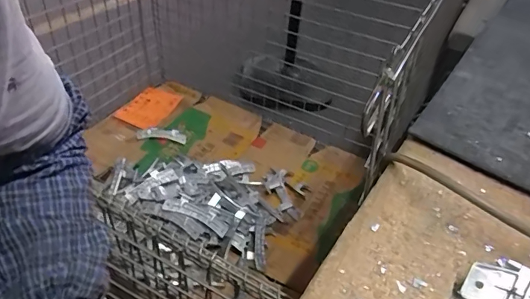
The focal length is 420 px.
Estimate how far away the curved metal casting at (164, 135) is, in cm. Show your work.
Opposite edges: (136, 132), (187, 138)
Physical size ≈ 16.8 cm
Apparent size = sqrt((187 - 136)^2 + (138 - 132)^2) = 51 px
Depth = focal length * physical size / apparent size = 420 * 16.8 / 51 = 138.4 cm
